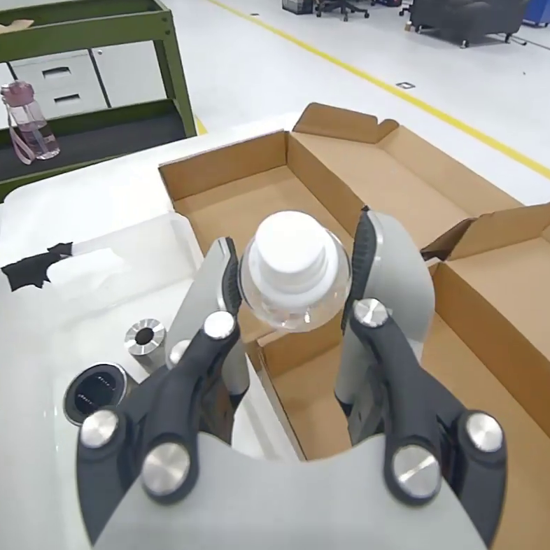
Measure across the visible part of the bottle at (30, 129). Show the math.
Physical size ≈ 21.1 cm
Edge pixels: (12, 82), (41, 158)
Apparent size = √((41 - 12)² + (158 - 82)²) = 81 px
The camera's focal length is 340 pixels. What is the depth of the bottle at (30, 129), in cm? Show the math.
Distance from the camera = focal length × physical size / apparent size = 340 × 21.1 / 81 = 88.6 cm
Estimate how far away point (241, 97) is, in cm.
218.9
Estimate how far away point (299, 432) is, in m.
0.30
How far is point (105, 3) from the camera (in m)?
0.87
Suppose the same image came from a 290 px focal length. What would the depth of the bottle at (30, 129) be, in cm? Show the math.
Distance from the camera = focal length × physical size / apparent size = 290 × 21.1 / 81 = 75.5 cm
